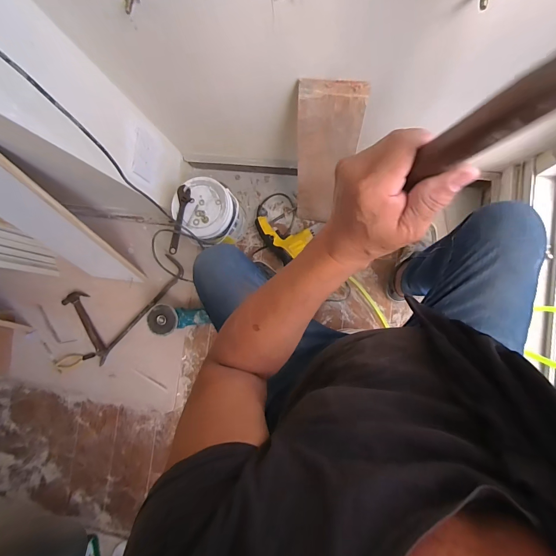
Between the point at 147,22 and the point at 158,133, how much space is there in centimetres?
40.2

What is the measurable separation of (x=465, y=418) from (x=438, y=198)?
176 mm

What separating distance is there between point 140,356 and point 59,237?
0.46 meters

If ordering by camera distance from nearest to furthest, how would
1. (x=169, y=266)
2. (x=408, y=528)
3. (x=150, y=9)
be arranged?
(x=408, y=528) < (x=150, y=9) < (x=169, y=266)

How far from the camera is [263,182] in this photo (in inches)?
42.95

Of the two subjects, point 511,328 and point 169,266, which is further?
point 169,266

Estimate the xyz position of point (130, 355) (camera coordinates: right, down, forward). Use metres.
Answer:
(-0.506, 0.265, 1.089)

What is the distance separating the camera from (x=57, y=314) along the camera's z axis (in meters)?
1.13

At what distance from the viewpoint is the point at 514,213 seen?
1.715 ft

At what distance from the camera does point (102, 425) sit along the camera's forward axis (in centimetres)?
110.7

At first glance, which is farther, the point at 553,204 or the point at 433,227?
the point at 433,227

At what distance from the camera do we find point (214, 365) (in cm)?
37.2

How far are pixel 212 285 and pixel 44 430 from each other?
1.05 metres

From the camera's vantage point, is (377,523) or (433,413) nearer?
(377,523)

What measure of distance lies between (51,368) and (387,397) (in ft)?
4.02

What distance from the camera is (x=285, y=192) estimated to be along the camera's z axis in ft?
3.54

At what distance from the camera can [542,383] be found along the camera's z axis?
0.825 feet

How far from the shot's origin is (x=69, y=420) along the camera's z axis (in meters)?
1.12

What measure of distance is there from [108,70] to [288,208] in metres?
0.59

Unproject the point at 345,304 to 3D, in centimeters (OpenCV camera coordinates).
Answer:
(21.8, 8.6, 103.1)

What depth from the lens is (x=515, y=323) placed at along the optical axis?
0.51m

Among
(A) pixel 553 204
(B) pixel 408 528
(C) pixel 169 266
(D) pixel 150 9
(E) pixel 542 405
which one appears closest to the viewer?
(B) pixel 408 528

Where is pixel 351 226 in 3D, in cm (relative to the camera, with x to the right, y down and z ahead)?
(6.4, -4.5, 27.6)
